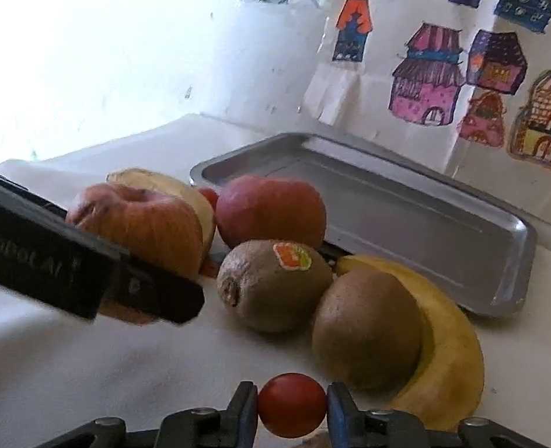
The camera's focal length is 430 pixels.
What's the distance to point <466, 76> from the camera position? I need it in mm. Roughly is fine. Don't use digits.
Four hundred three millimetres.

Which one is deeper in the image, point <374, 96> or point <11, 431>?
Point <374, 96>.

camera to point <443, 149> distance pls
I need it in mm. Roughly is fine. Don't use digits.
Four hundred thirty-eight millimetres.

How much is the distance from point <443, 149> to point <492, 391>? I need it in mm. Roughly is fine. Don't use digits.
Two hundred eighty-six millimetres.

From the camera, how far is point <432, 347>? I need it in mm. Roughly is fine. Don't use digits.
Two hundred seven millimetres.

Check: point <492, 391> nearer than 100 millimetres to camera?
No.

